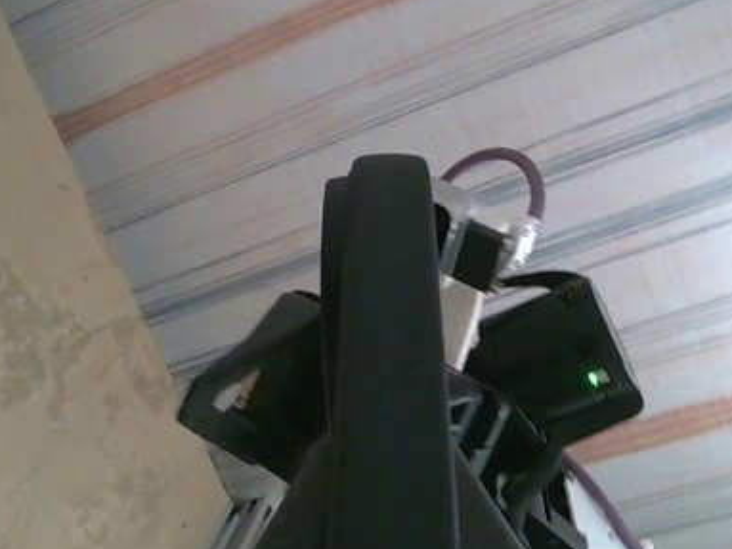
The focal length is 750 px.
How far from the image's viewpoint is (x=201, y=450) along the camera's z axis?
2.632ft

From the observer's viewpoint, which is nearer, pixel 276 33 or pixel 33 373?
pixel 33 373

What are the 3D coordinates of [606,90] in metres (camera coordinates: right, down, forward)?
(0.231, -0.176, 0.700)

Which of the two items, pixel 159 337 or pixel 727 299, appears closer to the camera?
pixel 727 299

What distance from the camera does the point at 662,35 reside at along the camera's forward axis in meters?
0.68

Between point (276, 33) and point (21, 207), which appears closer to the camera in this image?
point (21, 207)

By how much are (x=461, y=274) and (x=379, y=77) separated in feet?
1.59

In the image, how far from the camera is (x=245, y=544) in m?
0.82

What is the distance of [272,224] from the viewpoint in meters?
0.79

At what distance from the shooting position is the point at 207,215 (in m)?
0.80

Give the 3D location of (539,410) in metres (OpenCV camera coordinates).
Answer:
(0.082, 0.064, 0.357)

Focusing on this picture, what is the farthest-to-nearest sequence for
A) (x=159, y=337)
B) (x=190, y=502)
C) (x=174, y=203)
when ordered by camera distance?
1. (x=159, y=337)
2. (x=174, y=203)
3. (x=190, y=502)

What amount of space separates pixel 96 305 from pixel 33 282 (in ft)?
0.26

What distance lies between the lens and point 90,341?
68.2 centimetres

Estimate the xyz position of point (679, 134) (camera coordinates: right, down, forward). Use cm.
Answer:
(30.1, -13.4, 70.3)

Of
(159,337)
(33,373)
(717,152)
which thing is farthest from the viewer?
(159,337)

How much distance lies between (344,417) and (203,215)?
0.75 metres

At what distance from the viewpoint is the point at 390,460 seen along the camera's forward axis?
72 mm

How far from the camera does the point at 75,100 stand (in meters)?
0.78

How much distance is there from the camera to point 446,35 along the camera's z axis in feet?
2.31

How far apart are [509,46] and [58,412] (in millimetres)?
516

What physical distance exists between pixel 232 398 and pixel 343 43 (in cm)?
53.4

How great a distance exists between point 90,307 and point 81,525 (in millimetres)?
193
